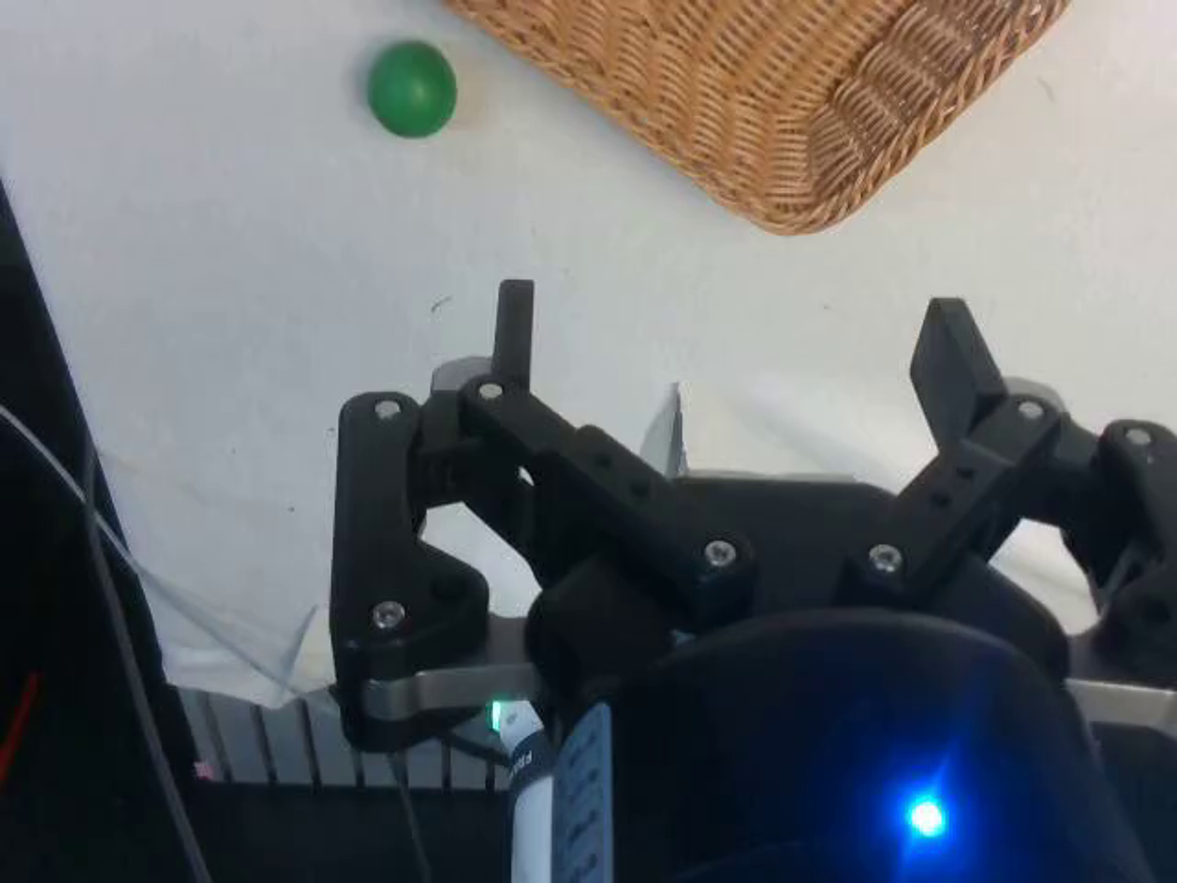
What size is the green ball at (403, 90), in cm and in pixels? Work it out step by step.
Real size ~ 4.0 cm
Opposite edges: (368, 90), (455, 90)
Size in pixels = 455 - 368 = 87 px
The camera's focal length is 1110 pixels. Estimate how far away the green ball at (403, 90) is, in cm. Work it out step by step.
Distance from the camera = focal length * real size / size in pixels = 1110 * 4.0 / 87 = 51.0 cm
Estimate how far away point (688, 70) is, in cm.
53.3
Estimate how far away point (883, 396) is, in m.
0.707
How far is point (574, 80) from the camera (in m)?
0.496
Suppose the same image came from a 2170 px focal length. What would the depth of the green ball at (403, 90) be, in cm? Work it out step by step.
Distance from the camera = focal length * real size / size in pixels = 2170 * 4.0 / 87 = 99.8 cm
